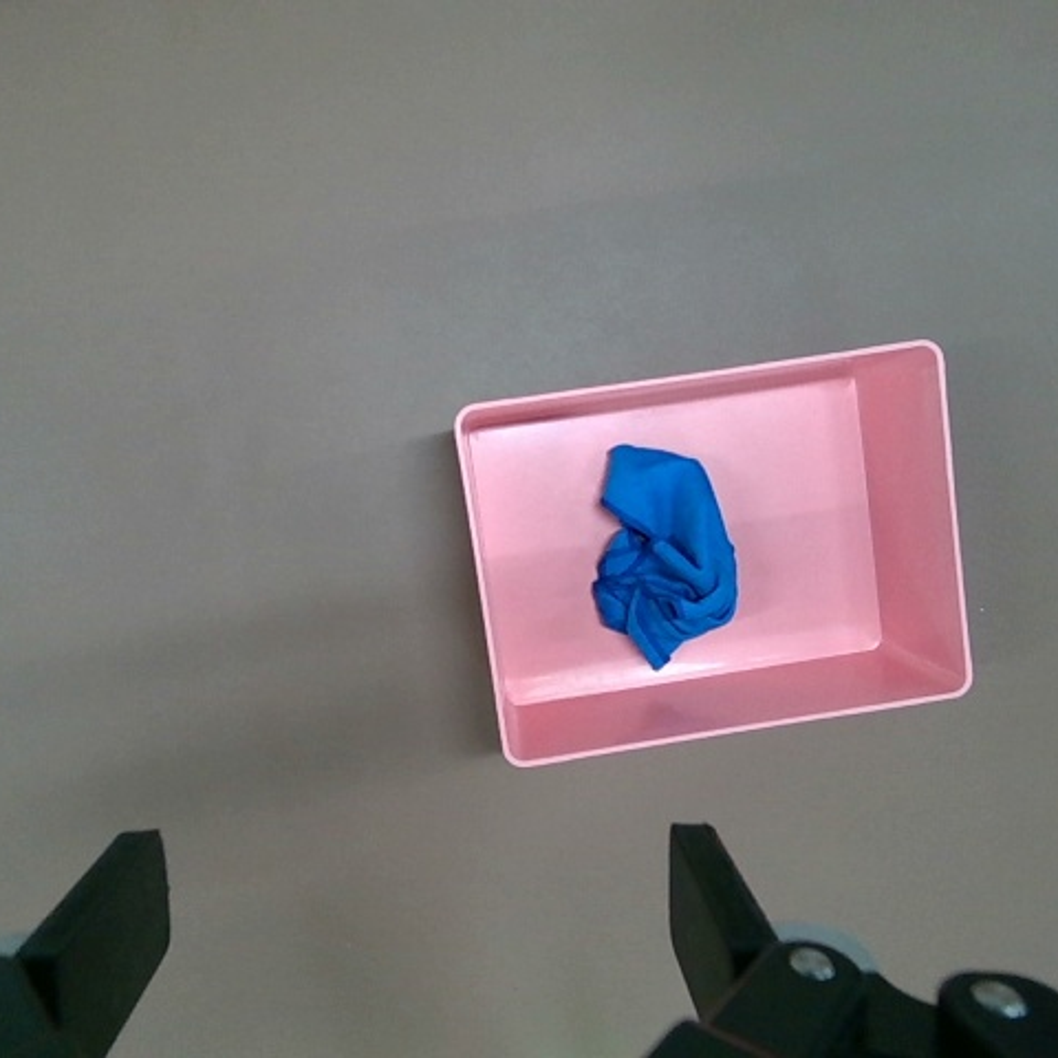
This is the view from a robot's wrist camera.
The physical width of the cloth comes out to 10 cm.
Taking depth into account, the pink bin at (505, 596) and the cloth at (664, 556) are 12 cm apart.
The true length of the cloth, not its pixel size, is 16 cm.
